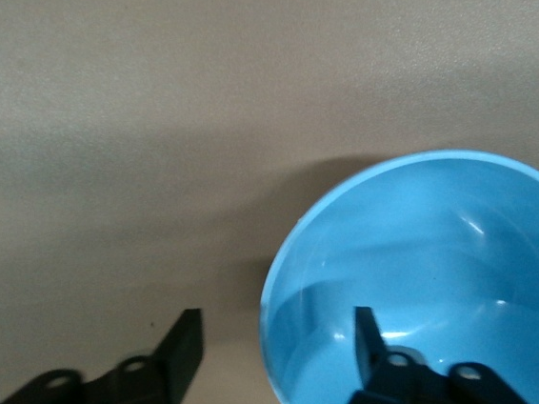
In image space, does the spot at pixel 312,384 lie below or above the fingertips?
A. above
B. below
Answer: B
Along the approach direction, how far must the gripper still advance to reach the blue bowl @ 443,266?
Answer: 20 mm.
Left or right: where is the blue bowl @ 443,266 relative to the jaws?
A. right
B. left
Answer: A
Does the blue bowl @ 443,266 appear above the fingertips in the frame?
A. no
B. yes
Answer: B
